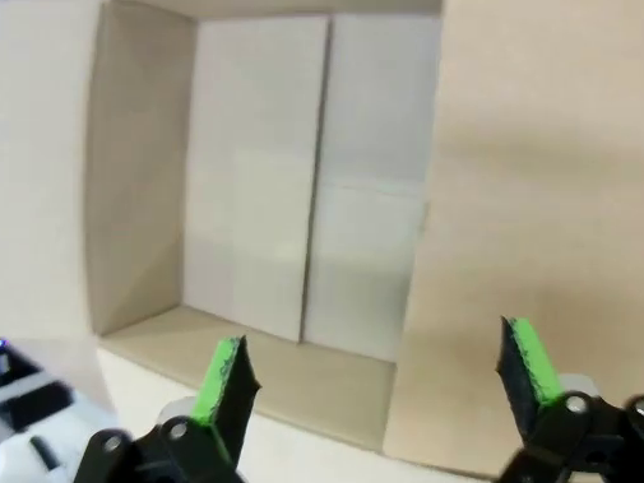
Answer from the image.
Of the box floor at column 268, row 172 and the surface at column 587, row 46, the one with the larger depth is the box floor at column 268, row 172.
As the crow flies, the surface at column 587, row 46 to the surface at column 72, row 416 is twenty-nine inches.
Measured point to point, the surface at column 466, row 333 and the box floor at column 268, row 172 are eight inches apart.
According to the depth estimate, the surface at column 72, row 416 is twenty-three inches from the camera.
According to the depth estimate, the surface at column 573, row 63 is six inches from the camera.
